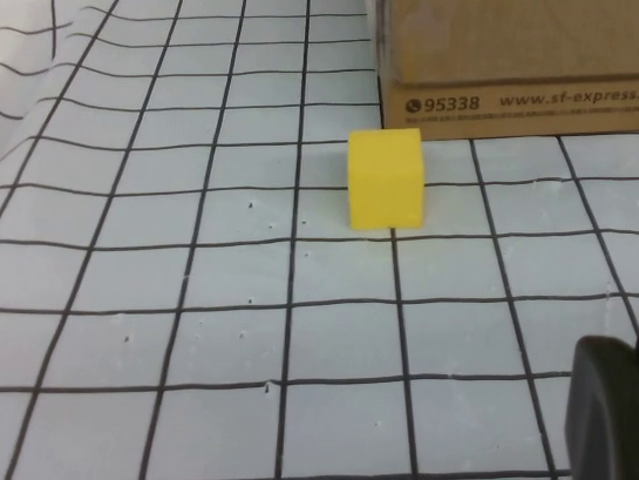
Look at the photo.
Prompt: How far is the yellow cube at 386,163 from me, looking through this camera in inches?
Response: 13.2

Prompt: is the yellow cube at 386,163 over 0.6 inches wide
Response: yes

